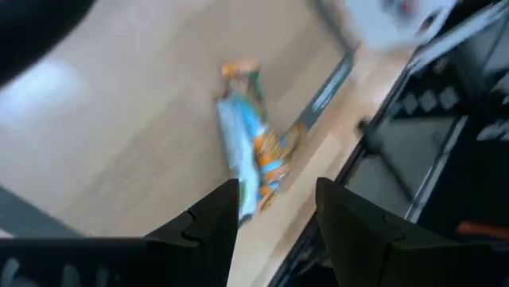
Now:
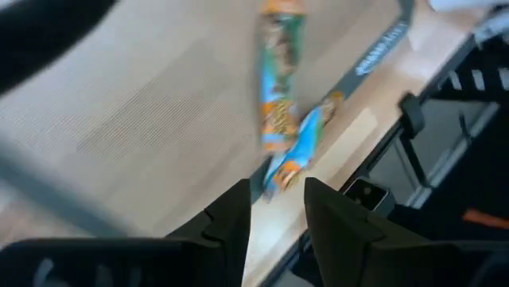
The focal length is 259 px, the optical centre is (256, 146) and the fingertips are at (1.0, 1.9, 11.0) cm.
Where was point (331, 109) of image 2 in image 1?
[294, 139]
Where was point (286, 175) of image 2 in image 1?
[262, 197]
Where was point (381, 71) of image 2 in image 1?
[335, 103]
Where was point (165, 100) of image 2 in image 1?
[149, 152]
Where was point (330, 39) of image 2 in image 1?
[286, 84]
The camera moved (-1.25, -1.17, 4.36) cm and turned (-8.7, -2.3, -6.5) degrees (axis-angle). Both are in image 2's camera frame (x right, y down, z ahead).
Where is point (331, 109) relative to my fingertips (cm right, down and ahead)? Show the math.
Match in image 1: (294, 139)
Lens distortion: small
With the camera's turn undone = (294, 139) rotated by (8.7, 2.3, 6.5) degrees = (308, 104)
Parallax in x = 308 - 331 = -23 px
Pixels from centre = 308 - 256 = 52 px
Depth = (focal length * move right - pixels from centre * move ahead) / parallax = (259 * (-1.25) - 52 * 4.36) / (-23) = (-323.75 - 226.72) / (-23) = -550.47 / (-23) = 23.9 cm
Right of the camera = (x - centre x) * depth / focal length = (331 - 256) * 23.9 / 259 = 6.9 cm
Down from the camera = (y - centre y) * depth / focal length = (109 - 146) * 23.9 / 259 = -3.4 cm
Offset = (right, down, depth) - fingertips = (6.9, -3.4, 23.9) - (1.0, 1.9, 11.0) = (5.9, -5.3, 12.9) cm
Between the fingers? no
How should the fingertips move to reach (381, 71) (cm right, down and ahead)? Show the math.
Match in image 1: (335, 103)
Lens distortion: small
With the camera's turn undone = (335, 103) rotated by (8.7, 2.3, 6.5) degrees = (356, 71)
Parallax in x = 356 - 381 = -25 px
Pixels from centre = 356 - 256 = 100 px
Depth = (focal length * move right - pixels from centre * move ahead) / parallax = (259 * (-1.25) - 100 * 4.36) / (-25) = (-323.75 - 436) / (-25) = -759.75 / (-25) = 30.4 cm
Right of the camera ≈ 14.8 cm
Down from the camera ≈ -8.9 cm
Offset = (right, down, depth) - fingertips = (14.8, -8.9, 30.4) - (1.0, 1.9, 11.0) = (13.8, -10.8, 19.4) cm
Between the fingers? no
